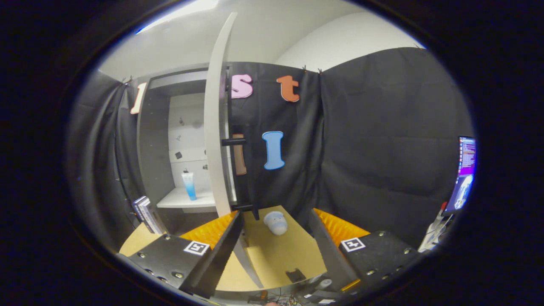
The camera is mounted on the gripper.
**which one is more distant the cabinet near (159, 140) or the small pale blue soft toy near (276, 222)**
The small pale blue soft toy

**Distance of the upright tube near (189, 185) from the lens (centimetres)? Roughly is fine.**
48 centimetres

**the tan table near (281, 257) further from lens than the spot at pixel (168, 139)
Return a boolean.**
False

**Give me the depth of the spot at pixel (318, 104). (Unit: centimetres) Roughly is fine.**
108 centimetres

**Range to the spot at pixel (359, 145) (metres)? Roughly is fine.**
0.82 metres

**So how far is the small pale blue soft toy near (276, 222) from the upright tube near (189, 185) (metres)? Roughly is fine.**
0.51 metres

